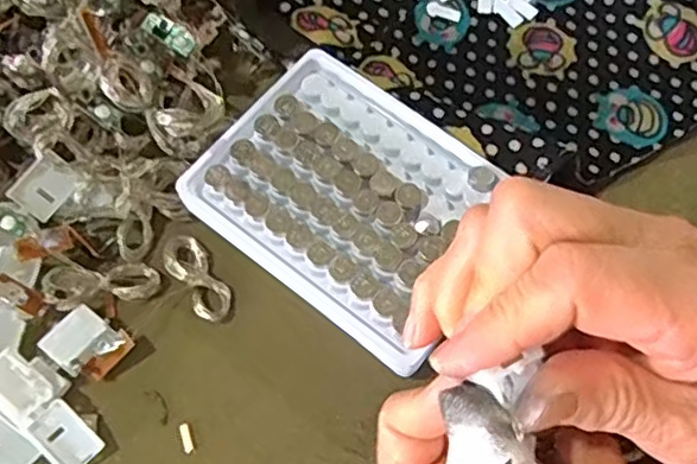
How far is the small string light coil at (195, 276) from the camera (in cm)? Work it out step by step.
Endpoints: (169, 237), (227, 320)
Actual size ≈ 4.5 cm
Apparent size = √((227 − 169)² + (320 − 237)²) = 101 px
Focal length ≈ 690 px
Distance = focal length × actual size / apparent size = 690 × 4.5 / 101 = 30.7 cm
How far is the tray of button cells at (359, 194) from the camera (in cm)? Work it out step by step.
Endpoints: (186, 171), (426, 358)
Actual size ≈ 13.3 cm
Apparent size = √((426 − 186)² + (358 − 171)²) = 304 px
Distance = focal length × actual size / apparent size = 690 × 13.3 / 304 = 30.2 cm
